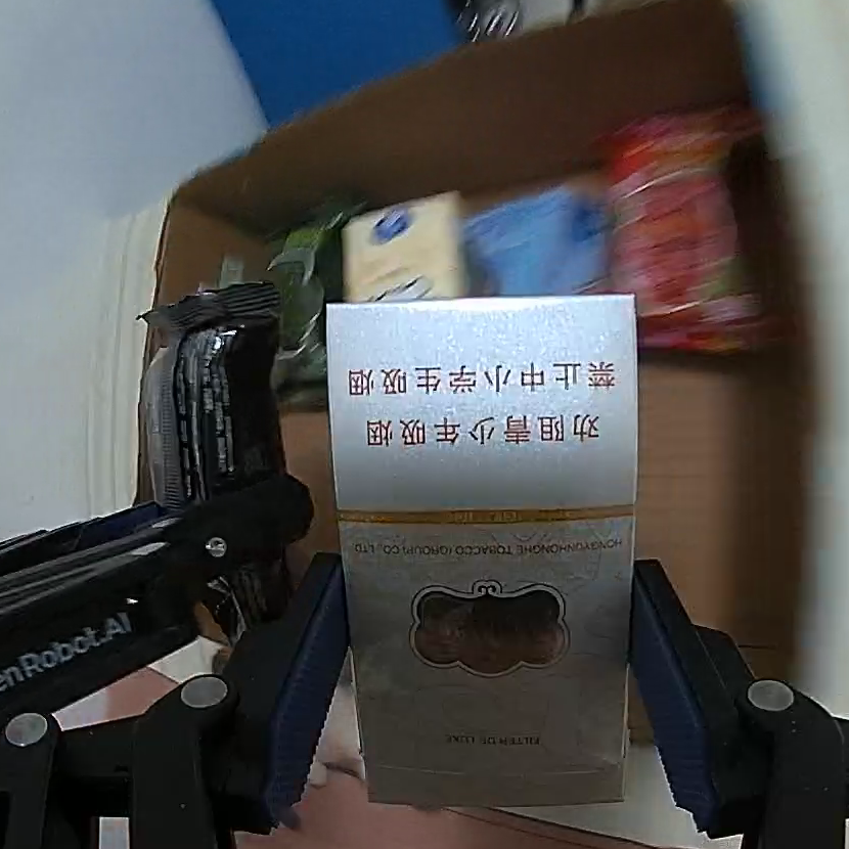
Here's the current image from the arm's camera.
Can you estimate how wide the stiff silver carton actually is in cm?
5.5

